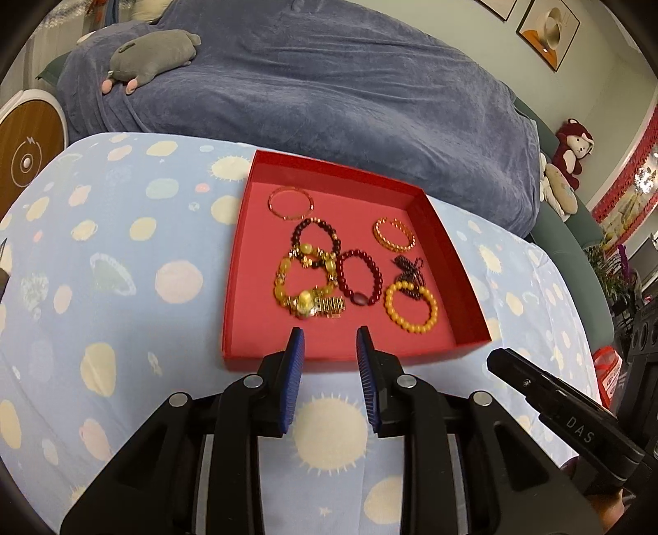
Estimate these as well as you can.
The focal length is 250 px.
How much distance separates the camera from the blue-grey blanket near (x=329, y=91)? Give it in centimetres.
Approximately 81.1 centimetres.
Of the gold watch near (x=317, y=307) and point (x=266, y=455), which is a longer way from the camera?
That's the gold watch near (x=317, y=307).
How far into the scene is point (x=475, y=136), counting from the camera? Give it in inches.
Roughly 38.8 inches.
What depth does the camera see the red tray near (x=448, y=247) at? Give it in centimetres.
Close to 28.4 centimetres.
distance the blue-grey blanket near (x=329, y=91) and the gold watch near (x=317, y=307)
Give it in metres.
Just about 0.933 metres.
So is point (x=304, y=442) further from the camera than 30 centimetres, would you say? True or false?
false
